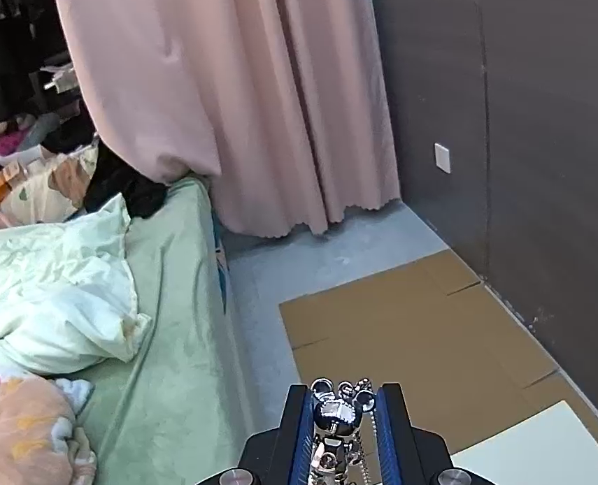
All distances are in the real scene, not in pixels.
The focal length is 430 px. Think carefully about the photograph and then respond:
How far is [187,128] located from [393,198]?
90.5 cm

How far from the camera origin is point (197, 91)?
145.5 cm

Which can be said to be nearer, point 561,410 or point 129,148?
point 561,410

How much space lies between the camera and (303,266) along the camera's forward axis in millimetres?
1678

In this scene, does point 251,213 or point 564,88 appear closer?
point 564,88

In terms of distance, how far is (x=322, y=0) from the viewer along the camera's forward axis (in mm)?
1368

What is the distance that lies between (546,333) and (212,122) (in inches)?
51.94

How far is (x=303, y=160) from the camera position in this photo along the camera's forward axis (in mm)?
1599

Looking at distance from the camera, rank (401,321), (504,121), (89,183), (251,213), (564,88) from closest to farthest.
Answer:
(564,88) < (504,121) < (401,321) < (89,183) < (251,213)

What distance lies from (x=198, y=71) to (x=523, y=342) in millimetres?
1393

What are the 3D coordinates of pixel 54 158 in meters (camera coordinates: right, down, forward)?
(-1.050, -0.381, 1.616)

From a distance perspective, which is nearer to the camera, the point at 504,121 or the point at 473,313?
the point at 504,121

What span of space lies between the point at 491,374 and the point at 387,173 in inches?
38.66

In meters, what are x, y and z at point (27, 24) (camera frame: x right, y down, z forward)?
(-1.375, -1.121, 1.639)

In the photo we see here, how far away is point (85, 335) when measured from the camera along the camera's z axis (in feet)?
2.310

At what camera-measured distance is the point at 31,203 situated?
153.1cm

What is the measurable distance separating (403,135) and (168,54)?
37.53 inches

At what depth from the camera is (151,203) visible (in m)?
1.340

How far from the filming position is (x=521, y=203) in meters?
1.017

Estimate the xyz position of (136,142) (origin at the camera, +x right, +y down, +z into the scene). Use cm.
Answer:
(-53.8, -33.8, 133.1)

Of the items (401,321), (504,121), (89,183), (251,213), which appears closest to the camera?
(504,121)

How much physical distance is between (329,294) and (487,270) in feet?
1.804

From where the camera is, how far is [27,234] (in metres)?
1.334
